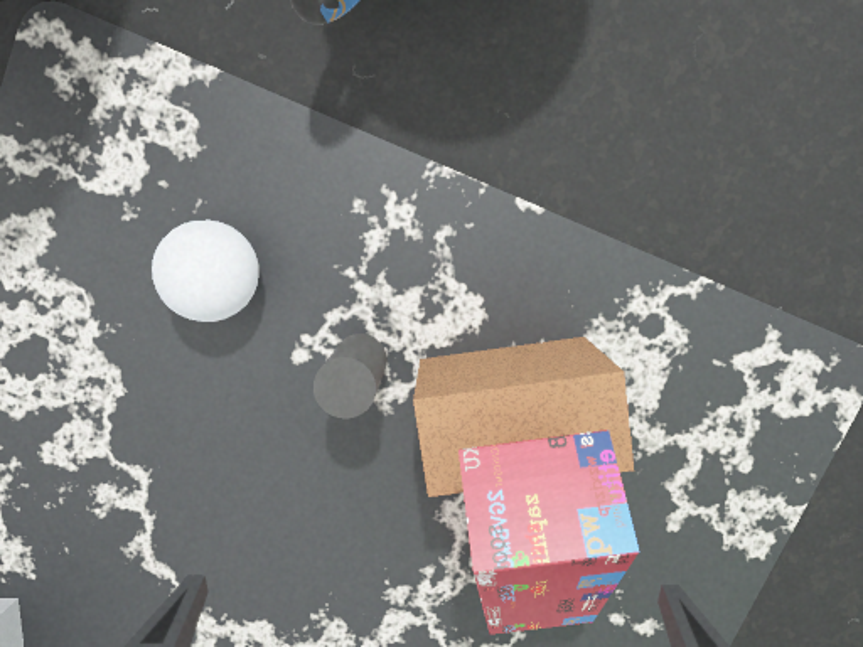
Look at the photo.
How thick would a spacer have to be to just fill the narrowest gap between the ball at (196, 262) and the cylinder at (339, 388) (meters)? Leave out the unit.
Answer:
0.039
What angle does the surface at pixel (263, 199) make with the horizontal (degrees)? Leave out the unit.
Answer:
0
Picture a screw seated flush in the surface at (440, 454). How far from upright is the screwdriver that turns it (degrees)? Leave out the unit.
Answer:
0
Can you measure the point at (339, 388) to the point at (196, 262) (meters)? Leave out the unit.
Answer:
0.070
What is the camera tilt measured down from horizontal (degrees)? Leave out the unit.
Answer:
81
